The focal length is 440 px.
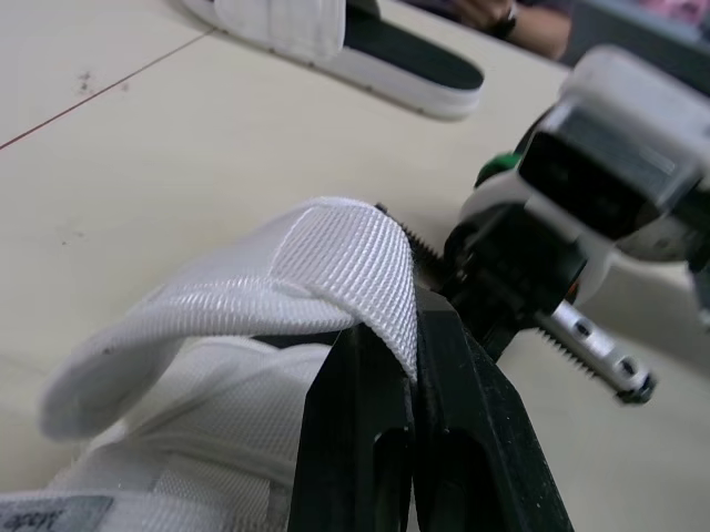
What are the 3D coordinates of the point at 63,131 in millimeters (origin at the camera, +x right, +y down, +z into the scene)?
(-155, -72, 228)

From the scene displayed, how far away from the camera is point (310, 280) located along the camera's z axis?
0.066 metres

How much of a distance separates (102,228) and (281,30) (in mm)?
226

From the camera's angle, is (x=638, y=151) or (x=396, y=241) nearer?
(x=396, y=241)

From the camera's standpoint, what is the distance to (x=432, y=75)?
34.1 cm

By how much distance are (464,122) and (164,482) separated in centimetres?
34.1

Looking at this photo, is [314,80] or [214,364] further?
[314,80]

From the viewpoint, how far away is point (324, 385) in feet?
0.208

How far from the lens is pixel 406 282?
0.076 m

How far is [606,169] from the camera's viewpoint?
0.118m

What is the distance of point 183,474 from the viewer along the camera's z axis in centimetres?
9.3

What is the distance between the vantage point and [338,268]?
69mm

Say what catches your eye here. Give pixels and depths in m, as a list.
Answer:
- white strap (334, 259): 0.070 m

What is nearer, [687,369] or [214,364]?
[214,364]

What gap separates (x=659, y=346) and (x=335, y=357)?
0.839ft

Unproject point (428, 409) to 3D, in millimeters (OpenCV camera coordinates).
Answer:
(10, 20, 61)

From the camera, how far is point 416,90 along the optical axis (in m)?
0.343

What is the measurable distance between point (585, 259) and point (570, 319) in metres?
0.023
